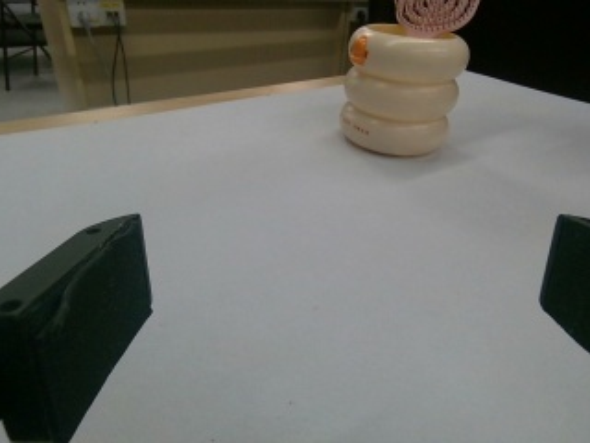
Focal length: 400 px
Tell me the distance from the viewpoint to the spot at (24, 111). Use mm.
2261 millimeters, roughly.
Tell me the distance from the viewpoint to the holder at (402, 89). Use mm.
327 millimeters, roughly.
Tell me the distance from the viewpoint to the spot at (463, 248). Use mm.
252 millimeters, roughly.
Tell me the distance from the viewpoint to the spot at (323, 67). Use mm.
1838 millimeters, roughly.
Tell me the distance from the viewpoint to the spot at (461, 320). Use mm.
200 millimeters, roughly.
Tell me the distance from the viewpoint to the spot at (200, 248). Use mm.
237 millimeters, roughly.
